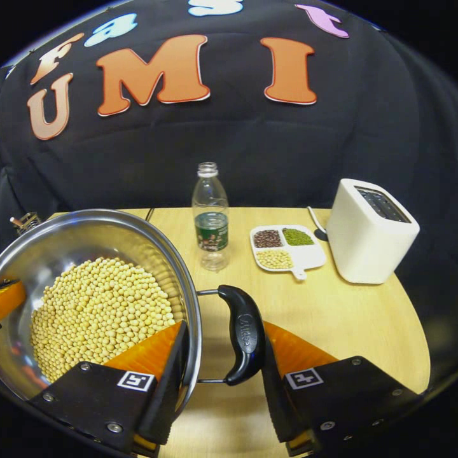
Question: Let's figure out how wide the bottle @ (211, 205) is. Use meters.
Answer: 0.054 m

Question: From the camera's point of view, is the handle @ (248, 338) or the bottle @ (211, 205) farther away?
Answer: the bottle

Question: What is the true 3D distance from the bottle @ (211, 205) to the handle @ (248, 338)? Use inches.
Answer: 9.6 in

